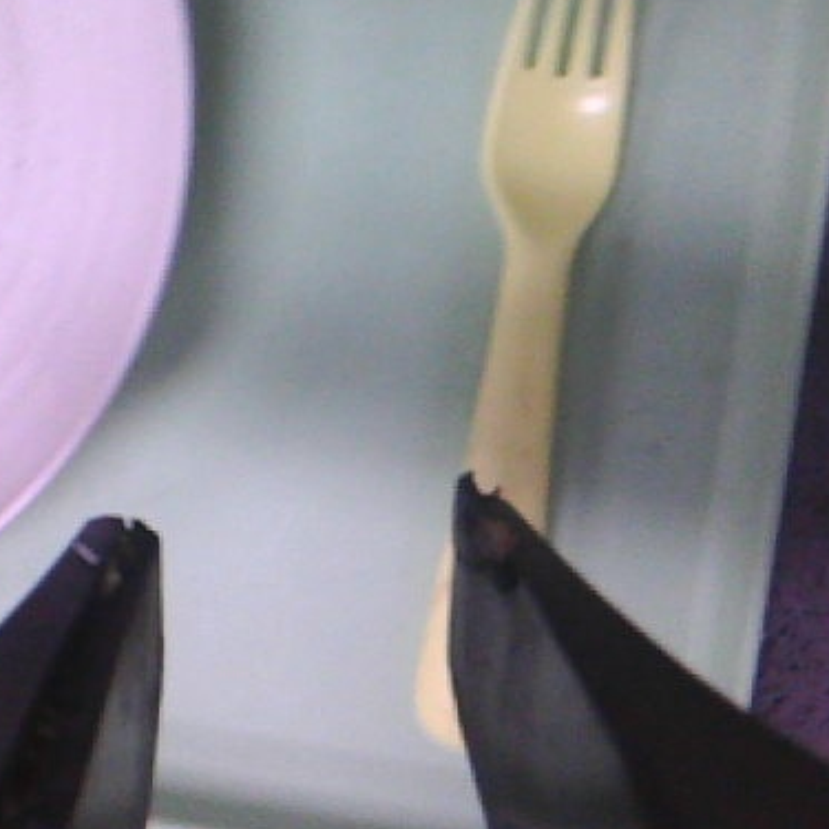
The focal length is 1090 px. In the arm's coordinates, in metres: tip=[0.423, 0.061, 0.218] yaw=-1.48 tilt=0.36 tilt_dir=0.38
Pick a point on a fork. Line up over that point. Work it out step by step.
Fork: pixel (553, 135)
Going straight down, the gripper lands at: (354, 442)
Gap right in the image ≈ 0.039 m
Gap up in the image ≈ 0.059 m
Image right, in the arm's axes = (cos(yaw), sin(yaw)) = (cos(-1.48), sin(-1.48)) = (0.091, -0.996)
Image up, in the arm's axes = (-sin(yaw), cos(yaw)) = (0.996, 0.091)
Move = gap right · image right + gap up · image up = 0.039 · (0.091, -0.996) + 0.059 · (0.996, 0.091) = (0.062, -0.033) m
Goal = tip + move = (0.423, 0.061) + (0.062, -0.033) = (0.485, 0.028) m
Distance to move = √(0.062² + (-0.033)²) = 0.070 m
Already lined up (within 0.02 m)? 0.070 ≥ 0.02, so no
